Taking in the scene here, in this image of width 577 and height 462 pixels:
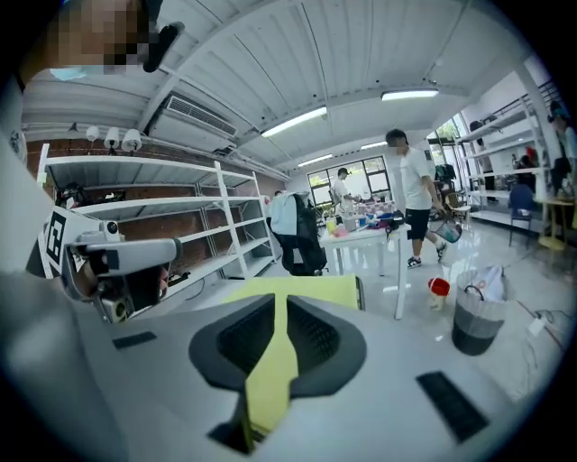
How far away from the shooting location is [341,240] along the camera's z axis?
0.832 m

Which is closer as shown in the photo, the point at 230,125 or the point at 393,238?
the point at 393,238

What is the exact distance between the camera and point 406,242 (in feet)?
2.175

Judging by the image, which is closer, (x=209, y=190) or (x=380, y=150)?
(x=209, y=190)

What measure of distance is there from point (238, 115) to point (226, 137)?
0.448 meters

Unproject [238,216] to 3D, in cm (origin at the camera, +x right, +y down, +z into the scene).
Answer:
(-92.8, -33.1, 287.3)

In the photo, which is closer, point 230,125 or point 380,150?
point 230,125

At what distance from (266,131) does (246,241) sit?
2180 millimetres

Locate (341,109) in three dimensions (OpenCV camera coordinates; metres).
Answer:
(1.207, -2.449, 2.065)

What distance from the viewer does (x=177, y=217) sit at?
1.682 m

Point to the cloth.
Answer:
(269,370)

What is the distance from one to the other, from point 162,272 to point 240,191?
3.118 meters

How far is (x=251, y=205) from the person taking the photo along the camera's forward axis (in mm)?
2818

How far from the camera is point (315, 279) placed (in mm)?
634

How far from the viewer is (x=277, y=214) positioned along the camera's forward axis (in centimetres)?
116.7

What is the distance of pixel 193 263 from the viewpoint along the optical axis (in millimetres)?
1839

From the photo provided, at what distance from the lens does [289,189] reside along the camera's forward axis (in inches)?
214.66

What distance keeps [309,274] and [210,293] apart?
1384 mm
